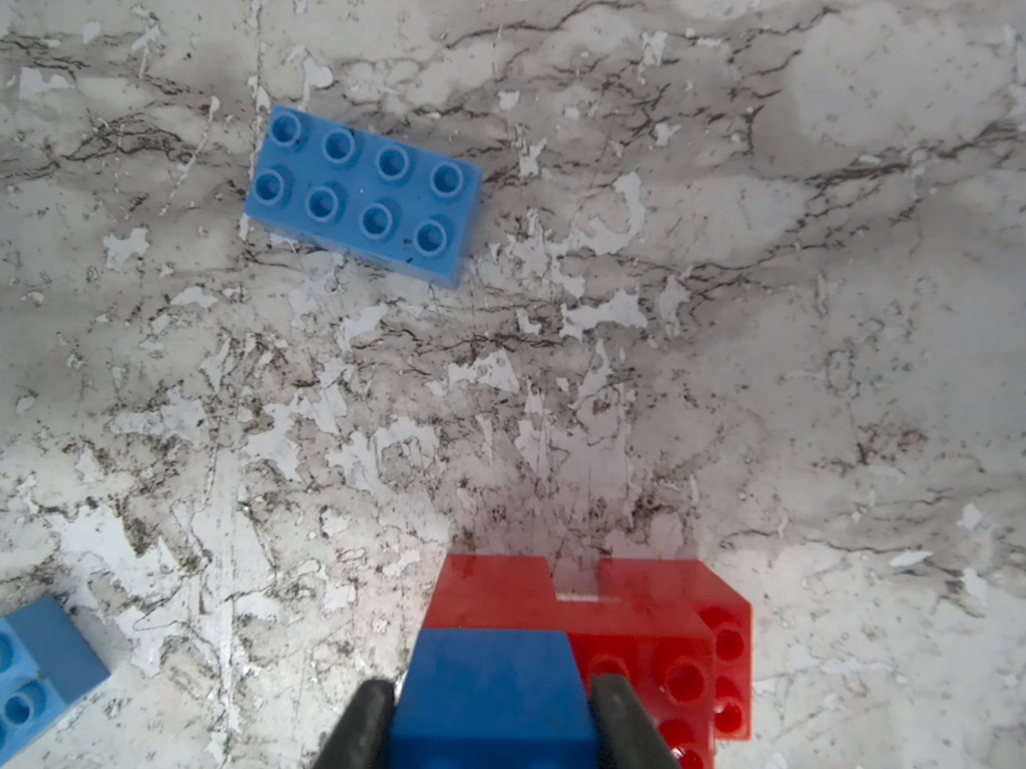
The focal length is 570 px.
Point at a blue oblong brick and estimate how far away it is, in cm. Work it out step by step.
Position in the image: (365, 195)
Opposite edges: (256, 162), (468, 228)
Size in the image = √((468 - 256)² + (228 - 162)²) = 222 px
Real size ≈ 6.4 cm
Distance = focal length · real size / size in the image = 570 · 6.4 / 222 = 16.4 cm
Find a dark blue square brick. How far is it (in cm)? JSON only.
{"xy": [493, 733], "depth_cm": 7.4}
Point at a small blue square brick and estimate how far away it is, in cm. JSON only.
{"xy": [15, 684], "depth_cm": 16.7}
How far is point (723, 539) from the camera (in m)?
0.177
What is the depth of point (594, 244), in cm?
18.1
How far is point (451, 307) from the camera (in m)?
0.182
